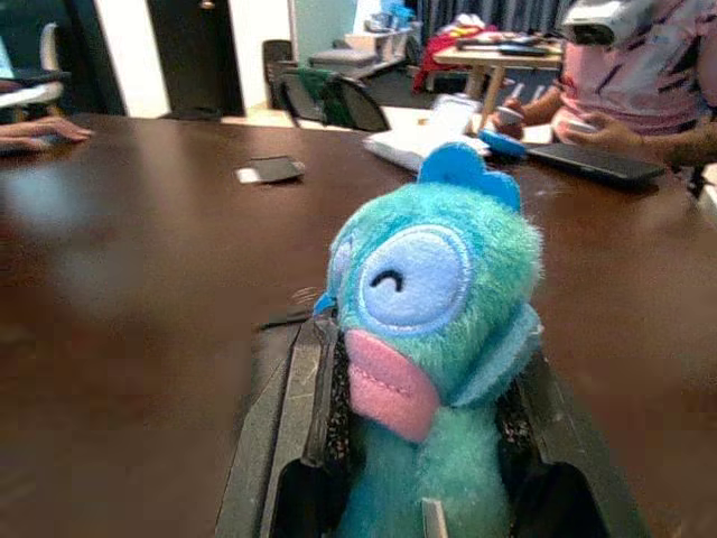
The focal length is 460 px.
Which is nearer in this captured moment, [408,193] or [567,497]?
[567,497]

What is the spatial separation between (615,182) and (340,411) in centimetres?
57.8

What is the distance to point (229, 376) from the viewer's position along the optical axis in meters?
0.28

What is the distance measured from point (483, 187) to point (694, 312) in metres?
0.31

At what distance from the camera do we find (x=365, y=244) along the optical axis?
0.09 metres

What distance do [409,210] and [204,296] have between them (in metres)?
0.31

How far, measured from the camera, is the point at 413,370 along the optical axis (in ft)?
0.24

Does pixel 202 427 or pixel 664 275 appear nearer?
pixel 202 427

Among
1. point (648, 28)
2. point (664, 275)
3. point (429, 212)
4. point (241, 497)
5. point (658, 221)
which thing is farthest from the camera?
point (648, 28)

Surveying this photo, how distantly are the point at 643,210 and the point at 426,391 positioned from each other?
1.741ft

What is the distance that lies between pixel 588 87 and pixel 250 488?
1.22m

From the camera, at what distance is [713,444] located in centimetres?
21.7

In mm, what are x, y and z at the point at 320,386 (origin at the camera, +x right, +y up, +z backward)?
(-6, -21, -78)

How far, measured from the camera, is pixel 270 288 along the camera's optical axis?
0.38 meters

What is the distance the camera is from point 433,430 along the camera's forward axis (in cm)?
7.5

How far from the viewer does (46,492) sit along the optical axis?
8.20 inches

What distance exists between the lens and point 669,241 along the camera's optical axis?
423 millimetres

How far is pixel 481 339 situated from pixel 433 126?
62.2cm

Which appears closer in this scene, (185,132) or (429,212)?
(429,212)

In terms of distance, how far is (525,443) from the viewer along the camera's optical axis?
0.233 ft

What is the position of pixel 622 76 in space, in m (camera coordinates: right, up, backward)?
(0.580, 0.408, -0.991)

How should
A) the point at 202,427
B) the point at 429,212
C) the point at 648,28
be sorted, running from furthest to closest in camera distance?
the point at 648,28
the point at 202,427
the point at 429,212

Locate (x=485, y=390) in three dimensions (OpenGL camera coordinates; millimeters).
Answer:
(21, -21, -74)
